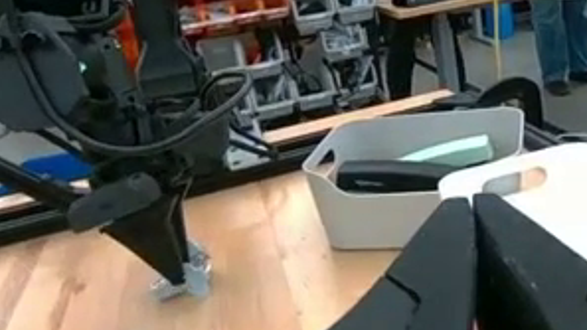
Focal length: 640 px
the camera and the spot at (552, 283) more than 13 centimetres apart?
no
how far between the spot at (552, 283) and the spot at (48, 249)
73.6 centimetres
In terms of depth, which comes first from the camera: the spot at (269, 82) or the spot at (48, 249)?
the spot at (48, 249)
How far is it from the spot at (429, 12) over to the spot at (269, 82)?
64.2 centimetres
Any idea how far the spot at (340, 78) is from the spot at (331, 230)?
191.1 centimetres
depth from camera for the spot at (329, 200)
57.0 centimetres
